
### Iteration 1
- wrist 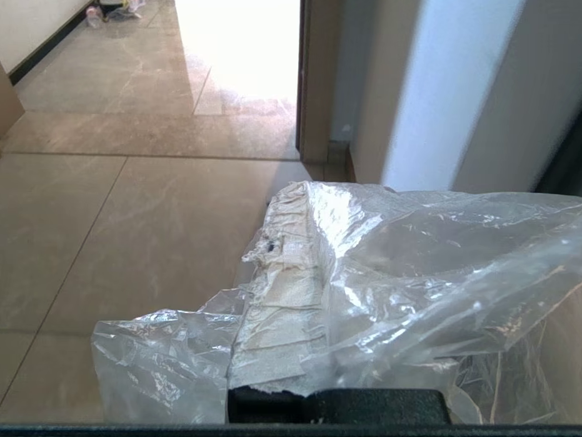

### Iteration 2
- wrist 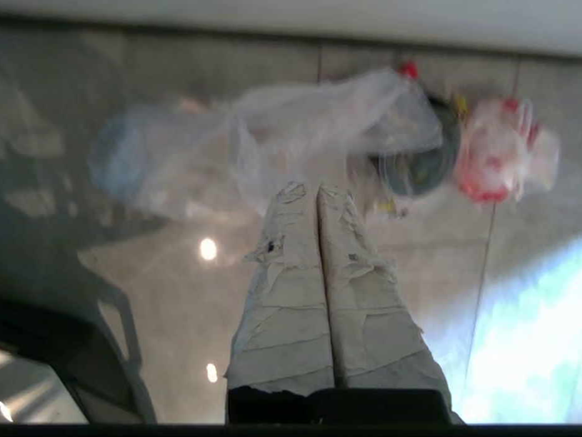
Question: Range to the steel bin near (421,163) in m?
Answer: About 0.716 m

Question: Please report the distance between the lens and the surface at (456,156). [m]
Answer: About 0.728 m

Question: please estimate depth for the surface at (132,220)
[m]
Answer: About 0.644 m

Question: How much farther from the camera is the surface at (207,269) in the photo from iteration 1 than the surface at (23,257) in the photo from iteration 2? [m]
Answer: 0.347 m

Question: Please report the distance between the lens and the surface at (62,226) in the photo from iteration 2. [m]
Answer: About 0.616 m

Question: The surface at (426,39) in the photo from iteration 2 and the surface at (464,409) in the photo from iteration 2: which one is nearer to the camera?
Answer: The surface at (426,39) in the photo from iteration 2

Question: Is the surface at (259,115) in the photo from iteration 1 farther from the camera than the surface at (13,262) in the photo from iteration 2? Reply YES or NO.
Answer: YES

